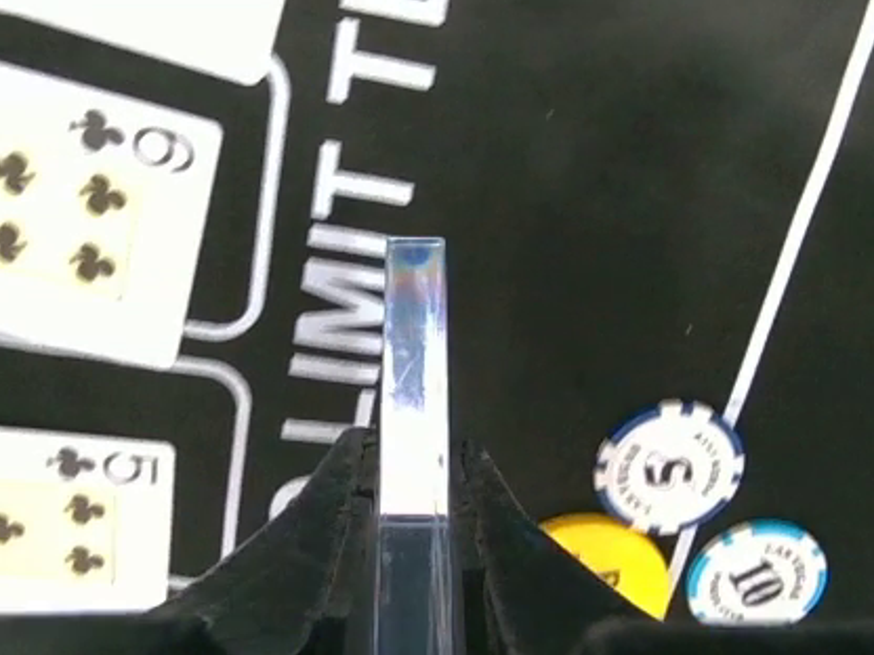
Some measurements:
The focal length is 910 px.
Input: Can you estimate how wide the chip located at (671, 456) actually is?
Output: 1.6 inches
